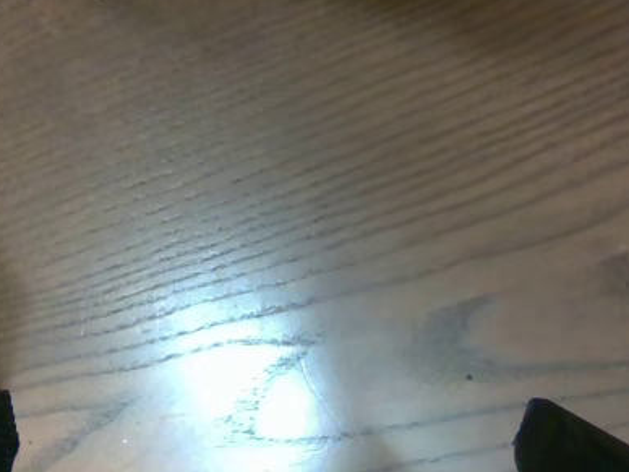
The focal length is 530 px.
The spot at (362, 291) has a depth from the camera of 22 cm.
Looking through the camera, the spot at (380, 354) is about 23 cm away.
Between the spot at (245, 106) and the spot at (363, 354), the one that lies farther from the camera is the spot at (363, 354).
